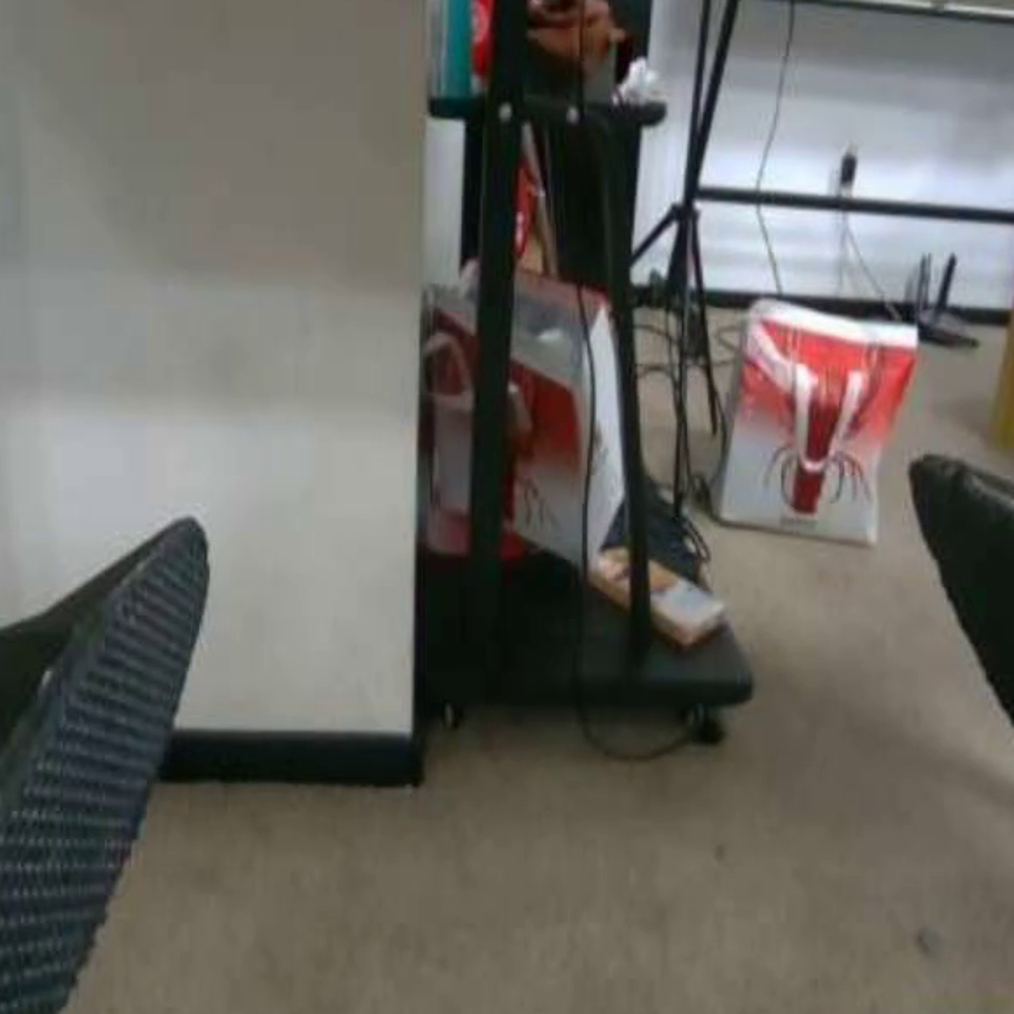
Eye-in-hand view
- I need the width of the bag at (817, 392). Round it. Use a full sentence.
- The bag at (817, 392) is approximately 1 foot in width.
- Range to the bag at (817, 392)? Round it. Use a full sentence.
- The distance between the camera and the bag at (817, 392) comes out to 5 feet.
